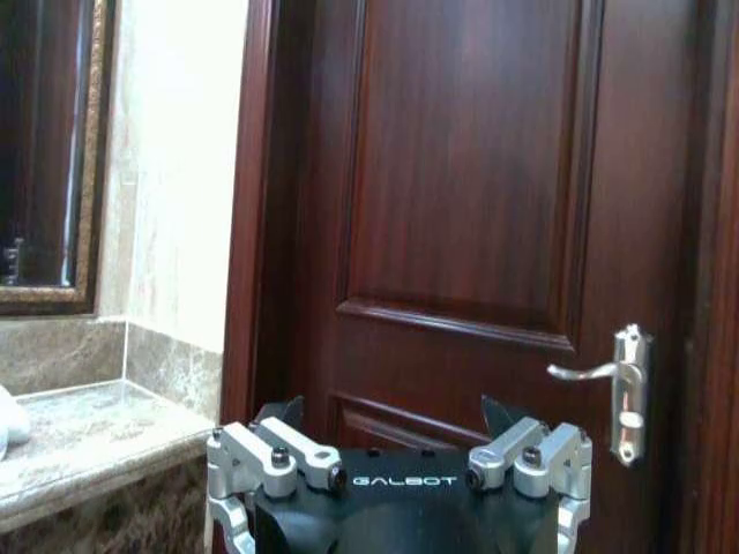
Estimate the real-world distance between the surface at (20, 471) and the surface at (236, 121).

0.586 meters

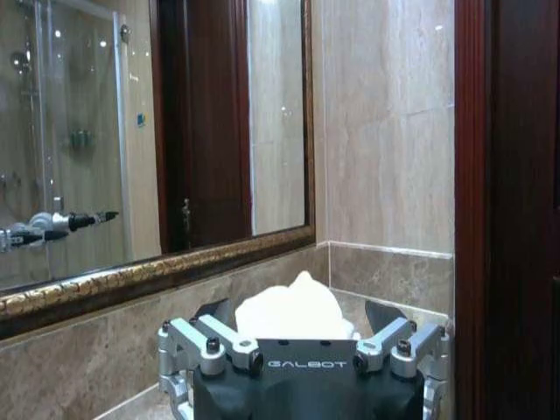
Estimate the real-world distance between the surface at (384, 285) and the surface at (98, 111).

2.112 meters

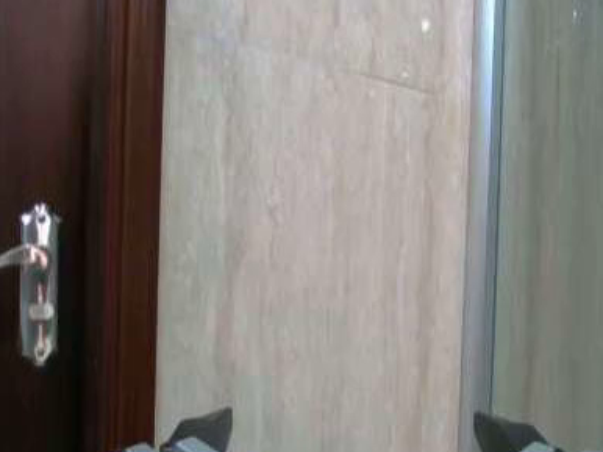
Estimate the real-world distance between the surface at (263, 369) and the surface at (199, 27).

0.336 meters

